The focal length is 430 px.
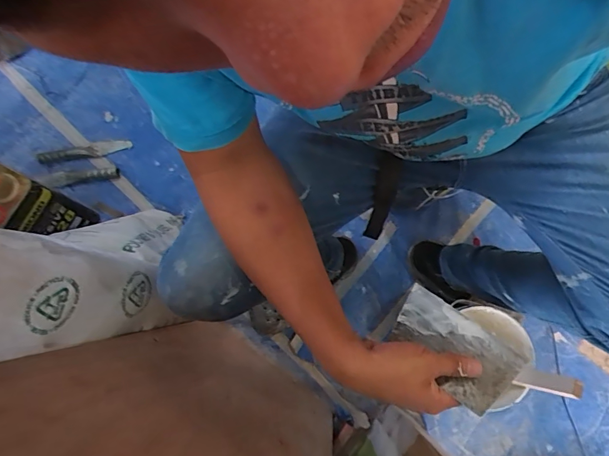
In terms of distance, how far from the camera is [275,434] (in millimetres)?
584

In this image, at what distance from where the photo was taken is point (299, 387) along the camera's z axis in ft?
2.909

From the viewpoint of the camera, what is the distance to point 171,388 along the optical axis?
1.653 feet

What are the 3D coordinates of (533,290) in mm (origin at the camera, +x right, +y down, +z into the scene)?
(355, 97, 656)

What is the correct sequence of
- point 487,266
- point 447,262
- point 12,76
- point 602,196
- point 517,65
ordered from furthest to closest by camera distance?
point 12,76 > point 447,262 > point 487,266 > point 602,196 > point 517,65

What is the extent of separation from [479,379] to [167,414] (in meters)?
0.317

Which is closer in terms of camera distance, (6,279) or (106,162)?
(6,279)

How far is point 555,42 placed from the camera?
24.7cm

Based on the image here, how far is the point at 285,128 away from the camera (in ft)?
1.699

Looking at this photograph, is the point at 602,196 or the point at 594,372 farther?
the point at 594,372

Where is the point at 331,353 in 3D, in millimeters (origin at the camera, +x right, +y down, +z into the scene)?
(26, 118, 406)

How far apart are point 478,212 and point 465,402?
0.630m

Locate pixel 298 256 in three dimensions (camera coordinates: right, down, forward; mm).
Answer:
(-5, 28, 424)

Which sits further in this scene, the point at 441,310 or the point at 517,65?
the point at 441,310

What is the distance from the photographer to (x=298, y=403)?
2.622 feet

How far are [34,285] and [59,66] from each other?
88.7 centimetres

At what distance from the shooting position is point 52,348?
1.470ft

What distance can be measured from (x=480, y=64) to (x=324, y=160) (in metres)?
0.251

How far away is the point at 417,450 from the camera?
600mm

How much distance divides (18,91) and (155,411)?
984 millimetres

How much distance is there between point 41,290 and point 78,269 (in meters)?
0.044

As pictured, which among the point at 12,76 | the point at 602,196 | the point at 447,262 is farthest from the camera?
the point at 12,76

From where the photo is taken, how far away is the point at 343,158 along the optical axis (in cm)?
50.9
